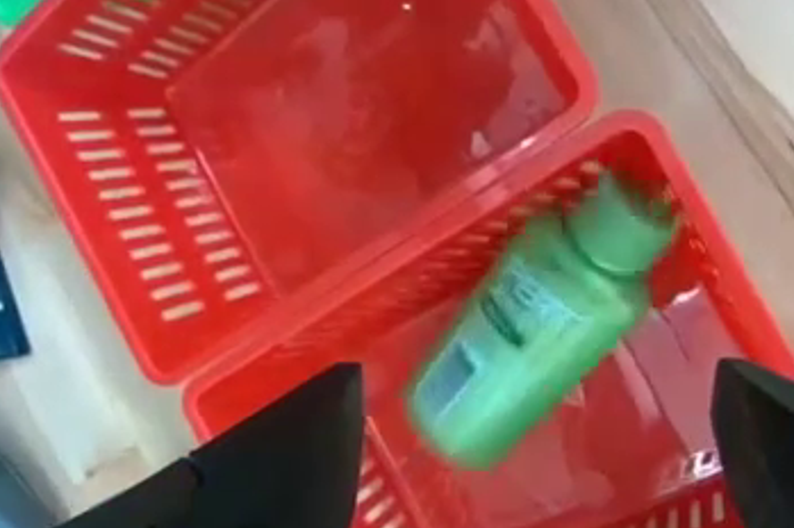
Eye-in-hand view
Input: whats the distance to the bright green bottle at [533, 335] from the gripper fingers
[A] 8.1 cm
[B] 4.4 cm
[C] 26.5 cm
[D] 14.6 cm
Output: A
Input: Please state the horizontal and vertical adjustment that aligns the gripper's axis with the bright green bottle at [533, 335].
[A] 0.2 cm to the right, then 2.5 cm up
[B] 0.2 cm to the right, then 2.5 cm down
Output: B
